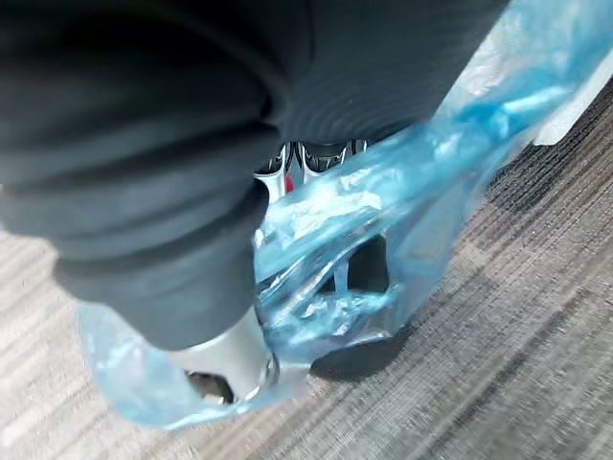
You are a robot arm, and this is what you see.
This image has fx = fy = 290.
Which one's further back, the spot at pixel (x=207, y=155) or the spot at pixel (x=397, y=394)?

spot at pixel (x=397, y=394)

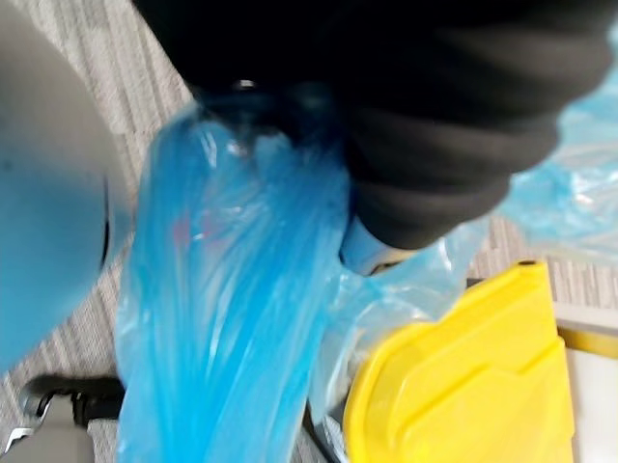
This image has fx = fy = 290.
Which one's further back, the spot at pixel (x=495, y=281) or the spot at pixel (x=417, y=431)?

spot at pixel (x=495, y=281)

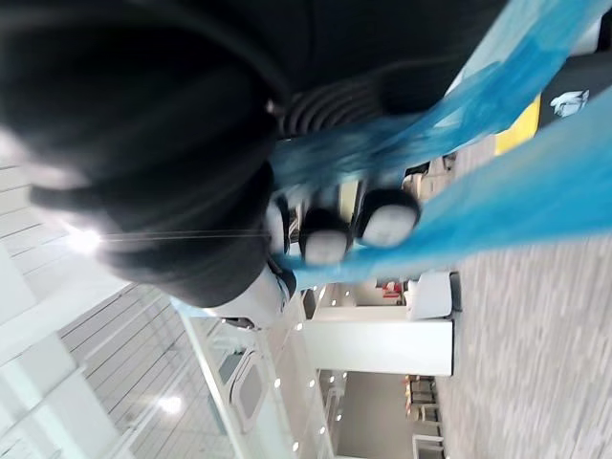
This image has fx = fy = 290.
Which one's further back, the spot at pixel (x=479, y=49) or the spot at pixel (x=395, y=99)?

spot at pixel (x=479, y=49)

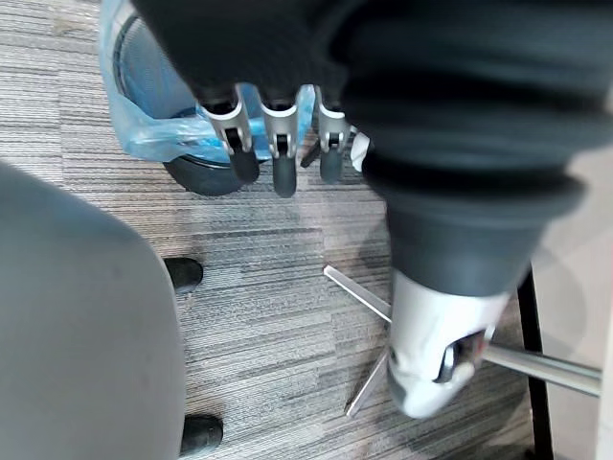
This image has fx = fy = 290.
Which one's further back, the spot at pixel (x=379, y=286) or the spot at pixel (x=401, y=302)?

spot at pixel (x=379, y=286)

